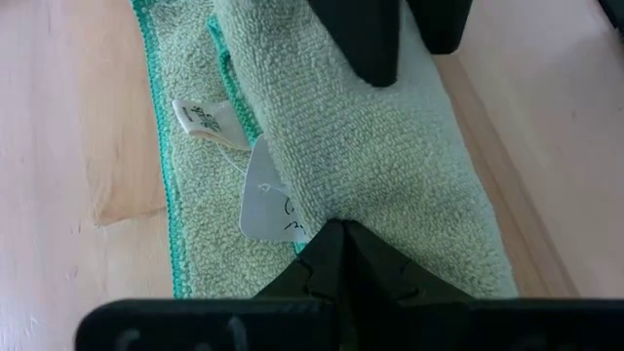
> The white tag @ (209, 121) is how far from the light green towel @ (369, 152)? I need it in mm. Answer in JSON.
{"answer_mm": 61}
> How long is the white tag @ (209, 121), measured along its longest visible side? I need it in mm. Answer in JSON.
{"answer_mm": 25}
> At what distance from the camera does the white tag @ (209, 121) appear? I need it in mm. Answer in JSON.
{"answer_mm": 118}
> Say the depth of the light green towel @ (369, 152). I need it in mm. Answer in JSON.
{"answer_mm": 105}
